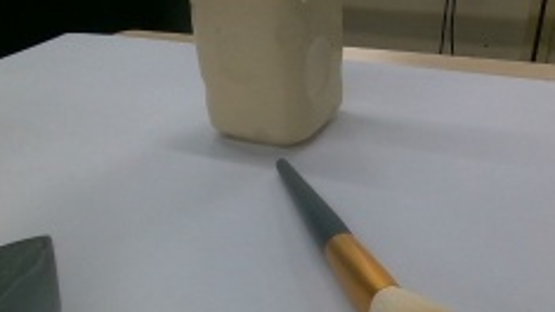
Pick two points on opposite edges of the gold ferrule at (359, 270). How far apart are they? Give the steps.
Real span ≈ 1.7 cm
Edge pixels: (343, 283), (375, 259)
Apparent span = √((375 - 343)² + (283 - 259)²) = 40 px
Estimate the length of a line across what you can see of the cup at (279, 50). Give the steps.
Real span ≈ 9.6 cm
Edge pixels: (197, 50), (341, 50)
Apparent span = 341 - 197 = 144 px
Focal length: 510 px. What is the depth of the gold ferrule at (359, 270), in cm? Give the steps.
Depth = focal length · real span / apparent span = 510 · 1.7 / 40 = 21.7 cm
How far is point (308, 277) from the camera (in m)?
0.241
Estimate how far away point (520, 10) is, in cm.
132.6
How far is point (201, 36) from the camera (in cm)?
32.8
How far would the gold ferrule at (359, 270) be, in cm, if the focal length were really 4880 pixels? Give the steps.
Depth = focal length · real span / apparent span = 4880 · 1.7 / 40 = 207.4 cm
